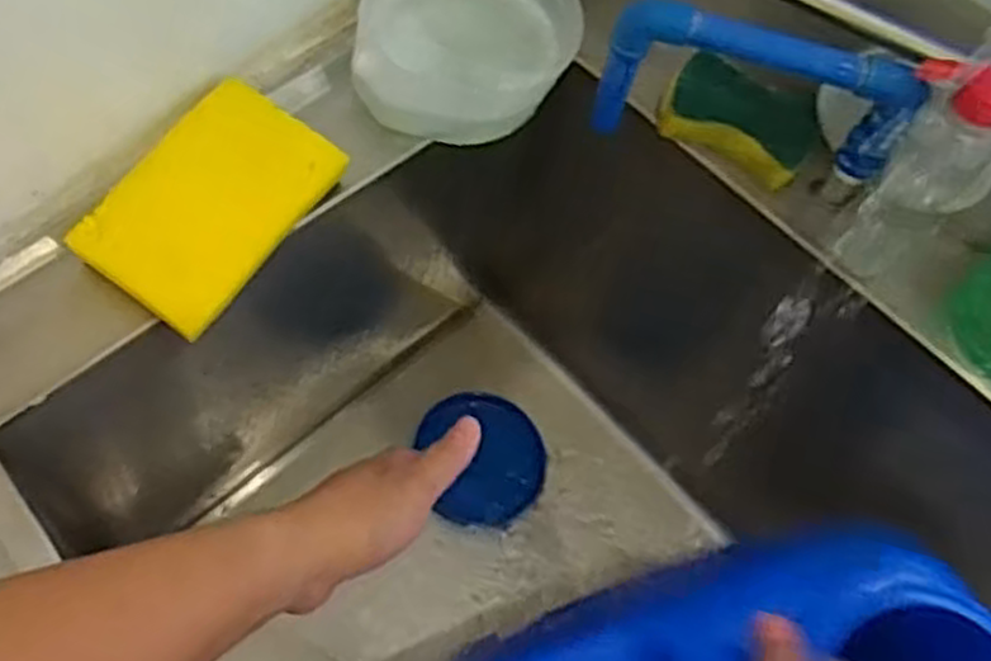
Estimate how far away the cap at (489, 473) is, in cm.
86.8
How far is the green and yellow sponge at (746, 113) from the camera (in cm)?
62.2
